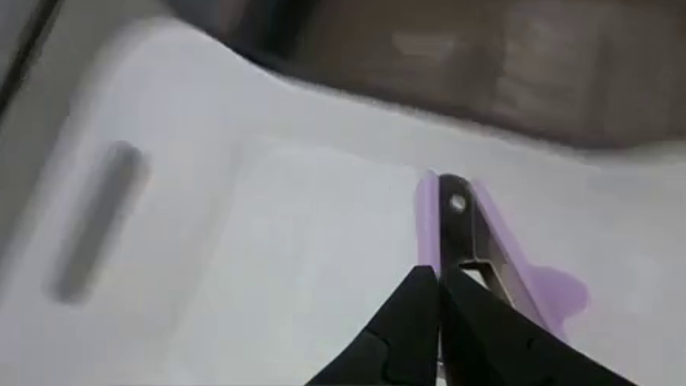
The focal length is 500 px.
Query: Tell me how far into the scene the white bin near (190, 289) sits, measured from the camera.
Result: 22.0 cm
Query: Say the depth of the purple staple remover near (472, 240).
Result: 12.4 cm
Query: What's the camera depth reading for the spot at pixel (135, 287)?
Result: 19.6 cm
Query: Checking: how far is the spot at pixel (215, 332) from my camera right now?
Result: 21.4 cm
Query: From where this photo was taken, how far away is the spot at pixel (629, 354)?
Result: 16.5 cm
